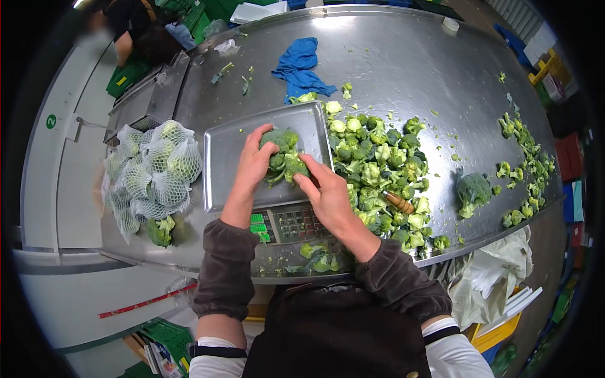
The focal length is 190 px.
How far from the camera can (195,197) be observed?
60.0 centimetres

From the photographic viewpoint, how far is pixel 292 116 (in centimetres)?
46.6

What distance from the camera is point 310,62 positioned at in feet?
1.898

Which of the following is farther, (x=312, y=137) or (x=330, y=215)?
(x=312, y=137)

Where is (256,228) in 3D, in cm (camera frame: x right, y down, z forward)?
(-12.2, 10.3, 49.3)

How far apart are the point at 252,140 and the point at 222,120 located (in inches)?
14.96

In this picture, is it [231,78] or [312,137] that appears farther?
[231,78]

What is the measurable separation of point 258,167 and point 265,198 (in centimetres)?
14.9

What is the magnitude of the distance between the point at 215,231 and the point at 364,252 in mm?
247

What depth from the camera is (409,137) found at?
460mm

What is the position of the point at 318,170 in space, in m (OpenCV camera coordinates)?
(0.025, -0.030, 0.310)

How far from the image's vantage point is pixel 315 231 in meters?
0.473

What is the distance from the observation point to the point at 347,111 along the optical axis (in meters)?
0.550

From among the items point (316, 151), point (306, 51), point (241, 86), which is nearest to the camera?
point (316, 151)

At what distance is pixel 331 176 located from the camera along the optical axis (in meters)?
0.299

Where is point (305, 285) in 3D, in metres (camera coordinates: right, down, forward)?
(0.006, 0.242, 0.446)

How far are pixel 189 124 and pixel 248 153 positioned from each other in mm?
529

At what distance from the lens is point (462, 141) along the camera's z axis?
1.518 feet

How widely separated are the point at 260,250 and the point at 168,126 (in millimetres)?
534

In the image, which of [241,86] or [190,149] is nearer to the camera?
[190,149]

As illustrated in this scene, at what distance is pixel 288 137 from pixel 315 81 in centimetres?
33.1

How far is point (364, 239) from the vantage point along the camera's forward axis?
302 millimetres

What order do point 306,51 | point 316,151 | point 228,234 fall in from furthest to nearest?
point 306,51 > point 316,151 > point 228,234
